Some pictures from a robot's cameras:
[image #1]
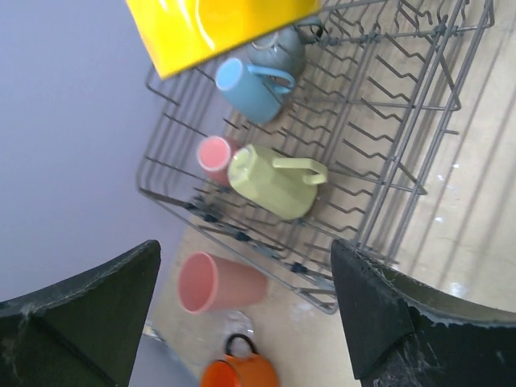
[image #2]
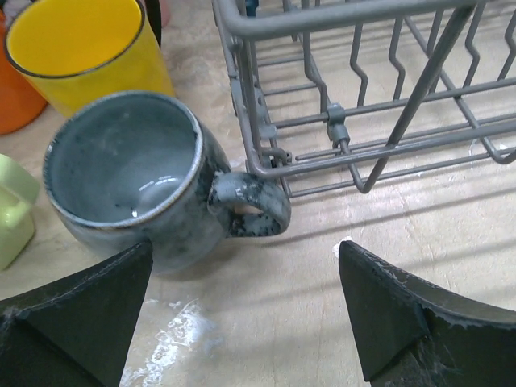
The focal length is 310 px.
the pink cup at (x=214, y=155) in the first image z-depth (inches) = 19.4
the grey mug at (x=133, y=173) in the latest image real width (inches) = 4.0
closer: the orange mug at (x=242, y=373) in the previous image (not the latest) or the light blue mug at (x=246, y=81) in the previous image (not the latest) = orange mug
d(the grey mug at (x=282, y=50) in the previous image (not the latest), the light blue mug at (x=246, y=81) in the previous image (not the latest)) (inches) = 3.1
